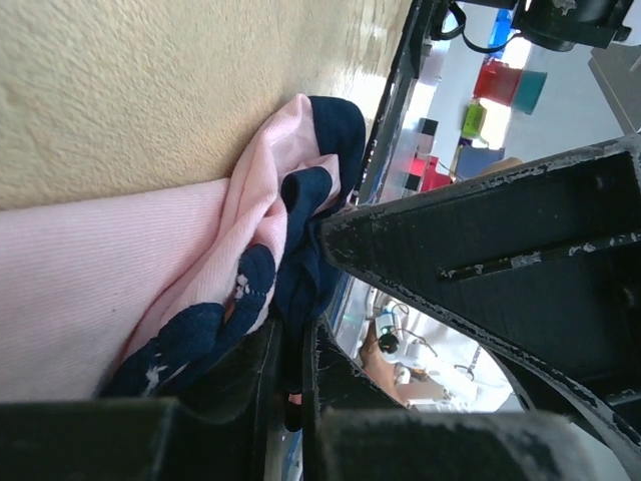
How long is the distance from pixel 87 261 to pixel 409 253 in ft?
0.263

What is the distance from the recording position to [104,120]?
0.062 m

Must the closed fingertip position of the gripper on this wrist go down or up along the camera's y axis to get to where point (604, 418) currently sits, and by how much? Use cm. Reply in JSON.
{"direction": "down", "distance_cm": 2.0}

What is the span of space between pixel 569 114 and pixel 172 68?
9.919 feet

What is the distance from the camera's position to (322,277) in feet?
0.422

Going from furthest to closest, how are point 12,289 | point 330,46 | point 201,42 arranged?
point 330,46, point 201,42, point 12,289

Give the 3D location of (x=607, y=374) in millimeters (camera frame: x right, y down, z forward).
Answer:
(77, 36, 114)

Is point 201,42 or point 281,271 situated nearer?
point 201,42

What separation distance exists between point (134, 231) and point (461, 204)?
81 mm

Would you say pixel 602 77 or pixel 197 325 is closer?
pixel 197 325

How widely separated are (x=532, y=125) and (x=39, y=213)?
2980 mm

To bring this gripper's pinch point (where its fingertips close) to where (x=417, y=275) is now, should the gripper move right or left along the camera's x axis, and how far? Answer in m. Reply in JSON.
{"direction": "right", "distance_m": 0.034}

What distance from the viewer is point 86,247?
6.5 centimetres

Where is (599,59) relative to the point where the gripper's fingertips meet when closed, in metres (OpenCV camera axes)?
(0.534, -0.366, 0.661)

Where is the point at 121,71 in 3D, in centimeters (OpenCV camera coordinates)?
(-2.9, -2.4, 6.2)

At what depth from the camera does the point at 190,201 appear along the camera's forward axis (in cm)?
9.0

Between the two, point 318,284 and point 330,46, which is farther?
point 330,46

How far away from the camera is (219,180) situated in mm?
101

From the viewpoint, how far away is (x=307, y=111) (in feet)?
0.412

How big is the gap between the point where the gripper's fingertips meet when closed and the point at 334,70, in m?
0.096

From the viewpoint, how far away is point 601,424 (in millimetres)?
110

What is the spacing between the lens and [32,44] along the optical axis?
0.158 feet

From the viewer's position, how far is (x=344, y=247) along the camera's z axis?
0.122 metres

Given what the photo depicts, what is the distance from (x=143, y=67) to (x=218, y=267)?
0.042 m

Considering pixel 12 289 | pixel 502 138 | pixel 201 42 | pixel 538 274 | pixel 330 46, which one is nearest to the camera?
pixel 12 289

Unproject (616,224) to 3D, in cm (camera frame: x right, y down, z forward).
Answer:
(7.4, -0.4, 10.8)
